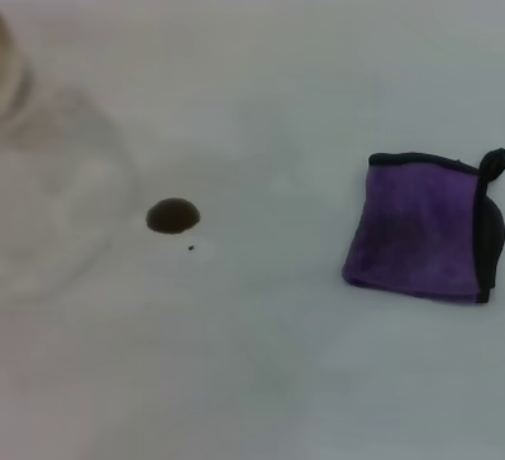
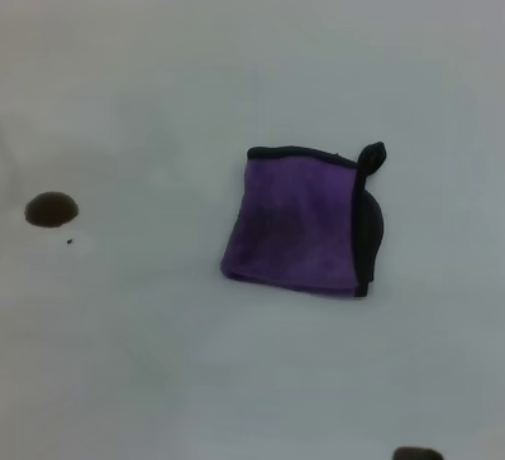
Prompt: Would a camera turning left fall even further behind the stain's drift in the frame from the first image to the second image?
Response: no

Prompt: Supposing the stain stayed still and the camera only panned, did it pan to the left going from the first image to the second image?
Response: no

